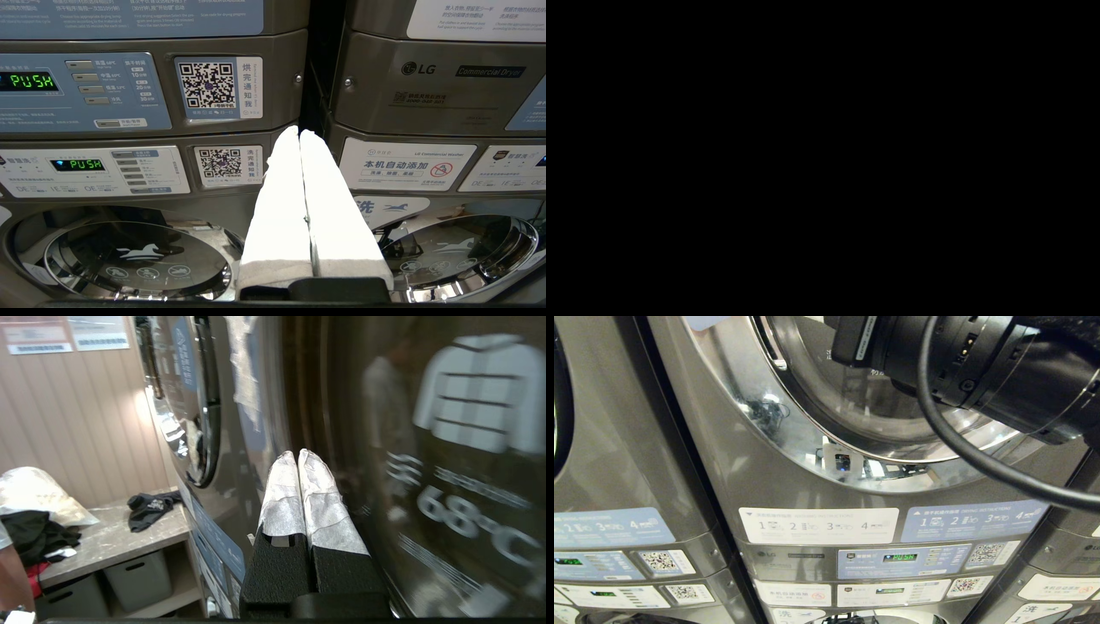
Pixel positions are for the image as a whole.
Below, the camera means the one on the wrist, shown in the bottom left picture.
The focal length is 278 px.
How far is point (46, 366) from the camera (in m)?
1.13
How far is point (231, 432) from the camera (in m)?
0.38
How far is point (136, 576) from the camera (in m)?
1.23
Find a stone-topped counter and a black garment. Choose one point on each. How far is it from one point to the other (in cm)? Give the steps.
Stone-topped counter: at (111, 543), depth ≈ 114.1 cm
Black garment: at (149, 508), depth ≈ 125.3 cm
Difference in the image plane ≈ 17.0 cm
Depth difference = 125.3 - 114.1 = 11.2 cm
Distance = √(difference in the image plane² + depth difference²) = √(17.0² + 11.2²) = 20.4 cm
